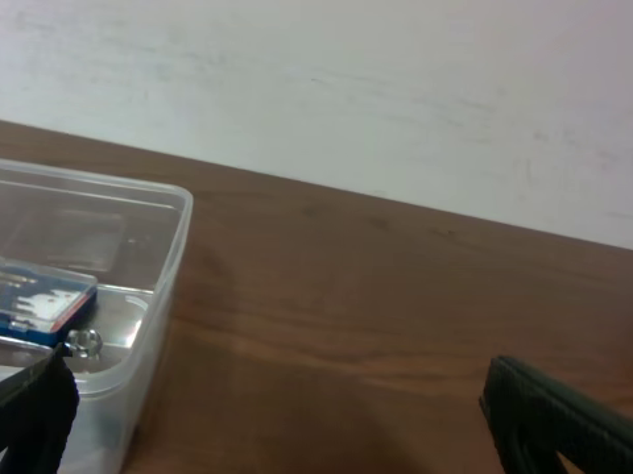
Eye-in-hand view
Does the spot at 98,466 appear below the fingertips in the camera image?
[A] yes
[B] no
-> [A] yes
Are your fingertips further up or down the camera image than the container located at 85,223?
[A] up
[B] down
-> [B] down
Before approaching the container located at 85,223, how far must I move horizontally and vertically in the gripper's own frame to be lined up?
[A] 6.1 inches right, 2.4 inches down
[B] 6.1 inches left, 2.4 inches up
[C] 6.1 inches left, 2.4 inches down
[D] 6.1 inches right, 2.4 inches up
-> [C] 6.1 inches left, 2.4 inches down
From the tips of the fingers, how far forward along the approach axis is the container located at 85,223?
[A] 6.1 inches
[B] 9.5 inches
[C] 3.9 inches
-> [B] 9.5 inches
